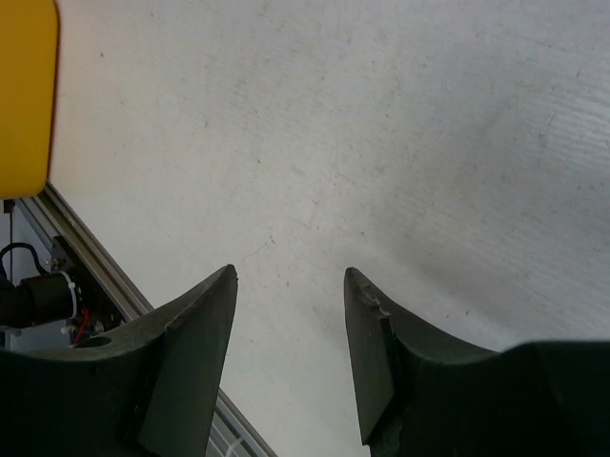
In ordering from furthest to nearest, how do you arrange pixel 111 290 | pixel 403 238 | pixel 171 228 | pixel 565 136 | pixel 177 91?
pixel 111 290
pixel 171 228
pixel 177 91
pixel 403 238
pixel 565 136

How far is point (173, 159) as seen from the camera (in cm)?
33.5

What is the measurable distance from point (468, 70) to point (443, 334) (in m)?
0.14

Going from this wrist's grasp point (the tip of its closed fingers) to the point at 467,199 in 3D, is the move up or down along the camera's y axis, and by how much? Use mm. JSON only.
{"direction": "up", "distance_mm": 34}

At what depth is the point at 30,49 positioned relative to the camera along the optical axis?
44.6cm

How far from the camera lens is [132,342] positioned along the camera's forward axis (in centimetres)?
7.5

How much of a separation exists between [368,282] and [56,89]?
54.5 centimetres

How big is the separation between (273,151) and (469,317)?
0.16 m

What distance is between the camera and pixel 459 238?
0.611ft

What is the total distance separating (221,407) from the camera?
13.10 inches

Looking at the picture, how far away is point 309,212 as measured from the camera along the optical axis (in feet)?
0.80

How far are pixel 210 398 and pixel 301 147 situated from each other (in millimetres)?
171

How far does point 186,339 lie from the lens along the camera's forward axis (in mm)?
88

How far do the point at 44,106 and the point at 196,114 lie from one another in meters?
0.32

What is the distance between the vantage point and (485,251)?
17.9 centimetres

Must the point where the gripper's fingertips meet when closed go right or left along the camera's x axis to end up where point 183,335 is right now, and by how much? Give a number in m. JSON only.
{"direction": "left", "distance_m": 0.022}

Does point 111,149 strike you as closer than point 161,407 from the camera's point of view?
No

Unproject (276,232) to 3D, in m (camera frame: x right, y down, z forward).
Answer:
(-0.020, -0.001, 0.265)

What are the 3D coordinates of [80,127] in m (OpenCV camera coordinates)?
(-0.277, -0.132, 0.455)

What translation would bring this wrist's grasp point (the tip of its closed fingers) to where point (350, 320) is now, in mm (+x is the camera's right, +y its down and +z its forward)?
(23, 15, -14)

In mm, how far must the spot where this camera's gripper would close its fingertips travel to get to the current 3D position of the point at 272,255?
123

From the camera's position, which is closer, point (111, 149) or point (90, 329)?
point (111, 149)

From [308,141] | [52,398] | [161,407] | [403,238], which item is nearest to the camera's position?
[52,398]

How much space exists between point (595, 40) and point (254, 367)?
282 mm

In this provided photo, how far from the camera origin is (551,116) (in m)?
0.16

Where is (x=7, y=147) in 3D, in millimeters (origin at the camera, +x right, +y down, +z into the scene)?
(-388, -113, 481)

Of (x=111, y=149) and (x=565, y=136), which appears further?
(x=111, y=149)
